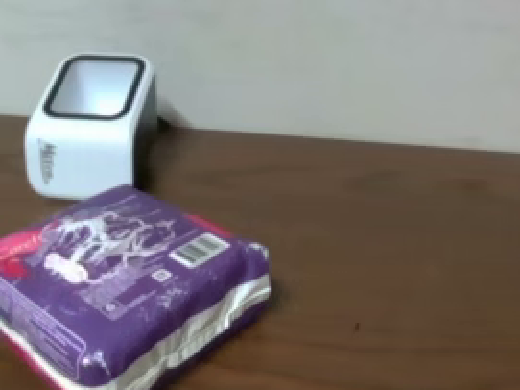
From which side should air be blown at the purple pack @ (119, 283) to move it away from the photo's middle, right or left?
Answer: Right.
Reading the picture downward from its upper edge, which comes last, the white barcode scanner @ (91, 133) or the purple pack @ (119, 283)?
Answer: The purple pack.
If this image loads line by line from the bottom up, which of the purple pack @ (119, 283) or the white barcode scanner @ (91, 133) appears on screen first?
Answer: The purple pack.
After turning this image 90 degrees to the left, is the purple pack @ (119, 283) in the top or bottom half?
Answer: Bottom.
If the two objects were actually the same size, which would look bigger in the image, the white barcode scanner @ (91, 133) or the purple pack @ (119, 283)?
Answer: The purple pack.
